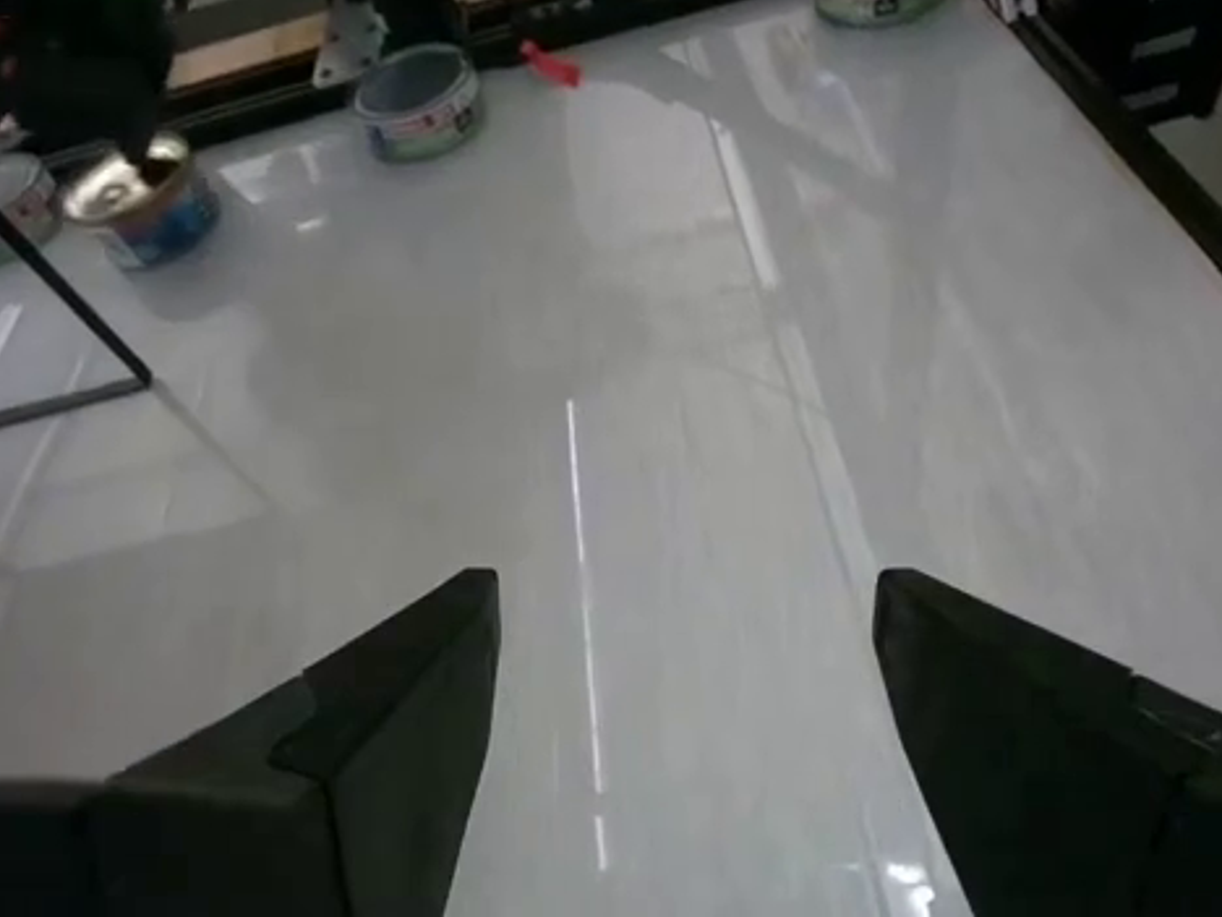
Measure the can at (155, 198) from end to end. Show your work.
Actual size ~ 7.3 cm
Endpoints: (94, 236), (196, 173)
Size in the image = sqrt((196 - 94)**2 + (236 - 173)**2) = 120 px
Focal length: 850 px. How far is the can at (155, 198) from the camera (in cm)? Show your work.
Distance = focal length * actual size / size in the image = 850 * 7.3 / 120 = 51.7 cm
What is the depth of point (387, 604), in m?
0.34
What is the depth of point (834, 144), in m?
0.46
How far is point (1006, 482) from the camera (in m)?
0.32
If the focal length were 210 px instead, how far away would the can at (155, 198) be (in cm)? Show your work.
Distance = focal length * actual size / size in the image = 210 * 7.3 / 120 = 12.8 cm
